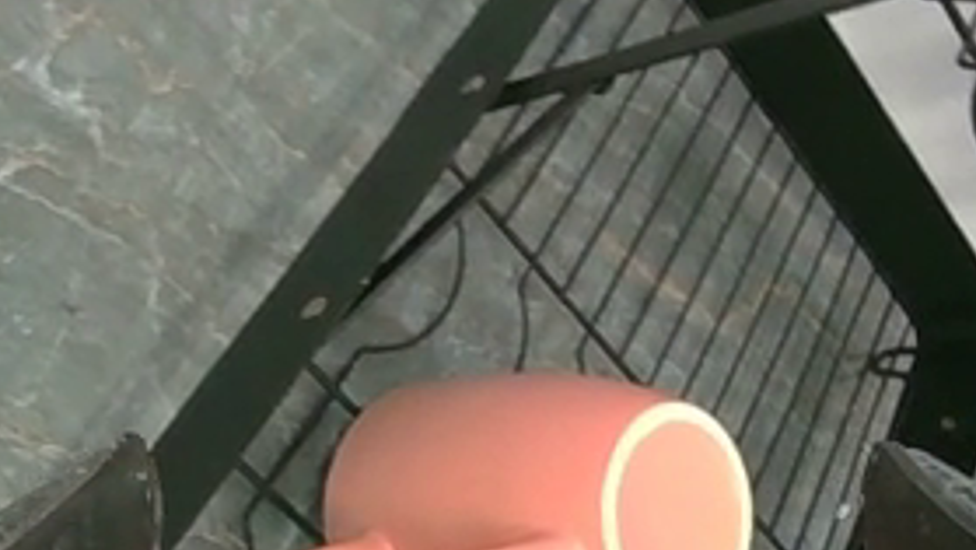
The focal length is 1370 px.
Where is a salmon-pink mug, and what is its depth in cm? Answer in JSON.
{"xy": [526, 513], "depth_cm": 34.6}
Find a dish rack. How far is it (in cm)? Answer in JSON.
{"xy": [652, 180], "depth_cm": 55.7}
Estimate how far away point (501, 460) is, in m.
0.359
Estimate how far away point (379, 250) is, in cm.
36.8
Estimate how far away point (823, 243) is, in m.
0.630
